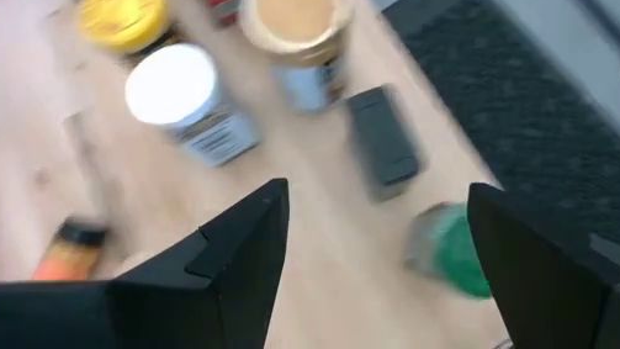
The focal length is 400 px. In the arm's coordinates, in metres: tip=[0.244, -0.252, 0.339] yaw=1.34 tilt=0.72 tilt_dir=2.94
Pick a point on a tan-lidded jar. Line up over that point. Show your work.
Tan-lidded jar: pixel (297, 10)
Spot straight below the gripper: (365, 248)
Error right in the picture ≈ -0.040 m
Error up in the picture ≈ 0.120 m
Picture right, in the arm's axes = (cos(yaw), sin(yaw)) = (cos(1.34), sin(1.34)) = (0.229, 0.973)
Picture up, in the arm's axes = (-sin(yaw), cos(yaw)) = (-0.973, 0.229)
Move = error right × picture right + error up × picture up = -0.040 × (0.229, 0.973) + 0.120 × (-0.973, 0.229) = (-0.126, -0.011) m
Goal = tip + move = (0.244, -0.252) + (-0.126, -0.011) = (0.118, -0.263) m
Distance to move = √((-0.126)² + (-0.011)²) = 0.126 m
Lined up already (within 0.02 m)? 0.126 ≥ 0.02, so no
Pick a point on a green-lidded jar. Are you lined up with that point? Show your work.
Green-lidded jar: pixel (446, 250)
Spot straight below the gripper: (365, 248)
Error right in the picture ≈ 0.036 m
Error up in the picture ≈ -0.008 m
Picture right, in the arm's axes = (cos(yaw), sin(yaw)) = (cos(1.34), sin(1.34)) = (0.229, 0.973)
Picture up, in the arm's axes = (-sin(yaw), cos(yaw)) = (-0.973, 0.229)
Move = error right × picture right + error up × picture up = 0.036 × (0.229, 0.973) + (-0.008) × (-0.973, 0.229) = (0.016, 0.033) m
Goal = tip + move = (0.244, -0.252) + (0.016, 0.033) = (0.260, -0.219) m
Distance to move = √(0.016² + 0.033²) = 0.037 m
Lined up (within 0.02 m)? 0.037 ≥ 0.02, so no
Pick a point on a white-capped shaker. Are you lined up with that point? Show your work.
White-capped shaker: pixel (171, 84)
Spot straight below the gripper: (365, 248)
Error right in the picture ≈ -0.108 m
Error up in the picture ≈ 0.078 m
Picture right, in the arm's axes = (cos(yaw), sin(yaw)) = (cos(1.34), sin(1.34)) = (0.229, 0.973)
Picture up, in the arm's axes = (-sin(yaw), cos(yaw)) = (-0.973, 0.229)
Move = error right × picture right + error up × picture up = -0.108 × (0.229, 0.973) + 0.078 × (-0.973, 0.229) = (-0.101, -0.087) m
Goal = tip + move = (0.244, -0.252) + (-0.101, -0.087) = (0.143, -0.339) m
Distance to move = √((-0.101)² + (-0.087)²) = 0.133 m
Lined up (within 0.02 m)? 0.133 ≥ 0.02, so no
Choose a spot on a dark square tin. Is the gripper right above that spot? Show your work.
Dark square tin: pixel (381, 136)
Spot straight below the gripper: (365, 248)
Error right in the picture ≈ 0.008 m
Error up in the picture ≈ 0.056 m
Picture right, in the arm's axes = (cos(yaw), sin(yaw)) = (cos(1.34), sin(1.34)) = (0.229, 0.973)
Picture up, in the arm's axes = (-sin(yaw), cos(yaw)) = (-0.973, 0.229)
Move = error right × picture right + error up × picture up = 0.008 × (0.229, 0.973) + 0.056 × (-0.973, 0.229) = (-0.053, 0.021) m
Goal = tip + move = (0.244, -0.252) + (-0.053, 0.021) = (0.191, -0.231) m
Distance to move = √((-0.053)² + 0.021²) = 0.057 m
Lined up (within 0.02 m)? 0.057 ≥ 0.02, so no
